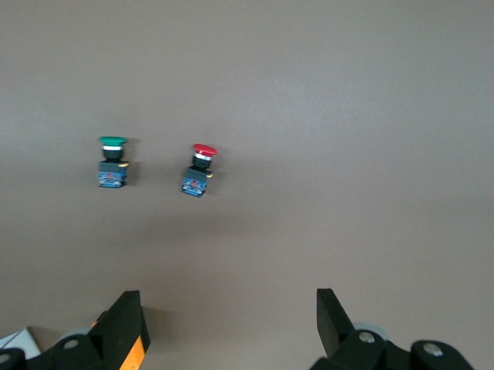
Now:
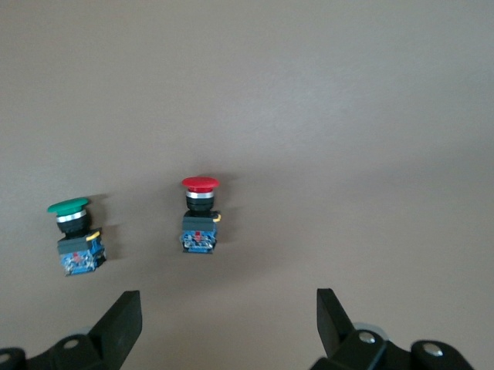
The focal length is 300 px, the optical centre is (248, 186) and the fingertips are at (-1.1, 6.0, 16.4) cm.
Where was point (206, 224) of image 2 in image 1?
[202, 177]
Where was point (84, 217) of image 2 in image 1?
[120, 151]
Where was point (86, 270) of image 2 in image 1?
[113, 186]
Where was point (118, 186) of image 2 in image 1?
[148, 136]
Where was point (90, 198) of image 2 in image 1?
[127, 139]
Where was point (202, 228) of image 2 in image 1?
[198, 179]
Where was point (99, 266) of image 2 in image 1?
[122, 186]
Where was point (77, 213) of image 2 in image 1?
[117, 146]
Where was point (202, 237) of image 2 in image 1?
[196, 184]
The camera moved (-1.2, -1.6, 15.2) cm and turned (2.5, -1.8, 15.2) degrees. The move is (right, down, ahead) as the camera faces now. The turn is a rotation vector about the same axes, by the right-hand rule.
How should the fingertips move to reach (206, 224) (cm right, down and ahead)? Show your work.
Same point in image 1: (202, 177)
Lens distortion: small
With the camera's turn undone = (202, 177) rotated by (-2.5, 1.8, -15.2) degrees = (212, 201)
Parallax in y = 201 - 224 = -23 px
Pixels from centre = 201 - 186 = 15 px
Depth = (focal length · move down - pixels from centre · move ahead) / parallax = (300 · (-1.6) - 15 · 15.2) / (-23) = (-480 - 228) / (-23) = -708 / (-23) = 30.8 cm
Right of the camera = (x - centre x) · depth / focal length = (206 - 248) · 30.8 / 300 = -4.3 cm
Down from the camera = (y - centre y) · depth / focal length = (224 - 186) · 30.8 / 300 = 3.9 cm
Offset = (right, down, depth) - fingertips = (-4.3, 3.9, 30.8) - (-1.1, 6.0, 16.4) = (-3.2, -2.1, 14.4) cm
Would closing now pinch that exact spot? no
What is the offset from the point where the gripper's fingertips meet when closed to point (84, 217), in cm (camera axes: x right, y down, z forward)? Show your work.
Same point in image 1: (120, 151)
Lens distortion: small
With the camera's turn undone = (120, 151) rotated by (-2.5, 1.8, -15.2) degrees = (128, 197)
Parallax in x = 128 - 84 = 44 px
Pixels from centre = 128 - 248 = -120 px
Depth = (focal length · move right - pixels from centre · move ahead) / parallax = (300 · (-1.2) - (-120) · 15.2) / 44 = (-360 - (-1824)) / 44 = 1464 / 44 = 33.3 cm
Right of the camera ≈ -18.5 cm
Down from the camera ≈ 3.5 cm
Offset = (right, down, depth) - fingertips = (-18.5, 3.5, 33.3) - (-1.1, 6.0, 16.4) = (-17.4, -2.5, 16.9) cm
Would closing now pinch that exact spot? no
